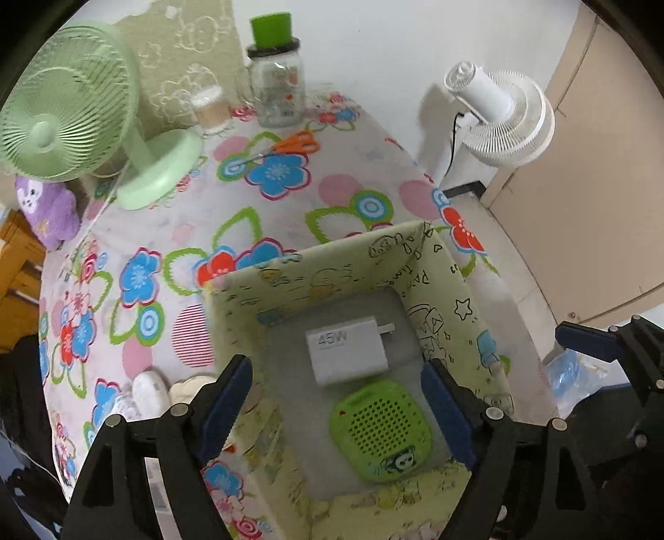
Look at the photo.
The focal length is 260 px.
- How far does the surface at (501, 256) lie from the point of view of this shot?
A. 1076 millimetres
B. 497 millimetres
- A.
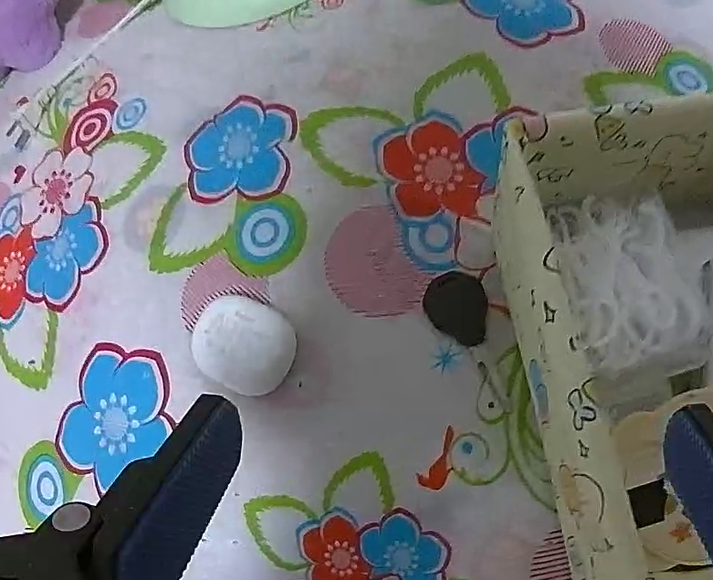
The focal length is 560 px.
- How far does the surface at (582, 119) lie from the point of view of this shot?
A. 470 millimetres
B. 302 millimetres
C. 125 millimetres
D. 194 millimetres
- D.
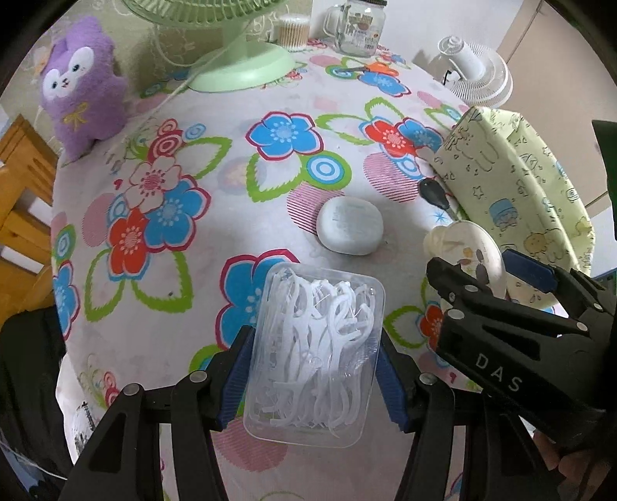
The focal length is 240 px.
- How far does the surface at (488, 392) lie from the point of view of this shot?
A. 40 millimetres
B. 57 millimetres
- B.
